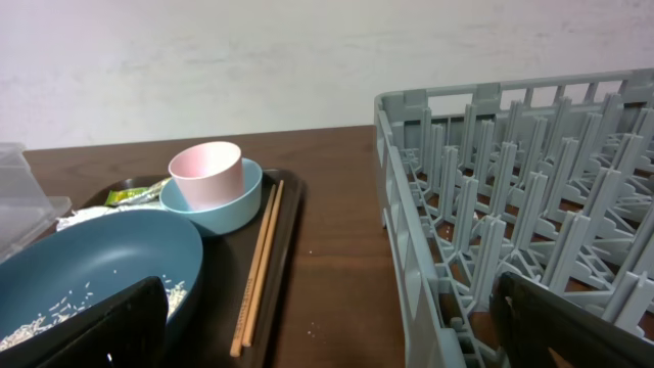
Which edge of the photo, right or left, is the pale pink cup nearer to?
left

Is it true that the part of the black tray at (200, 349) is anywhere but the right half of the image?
yes

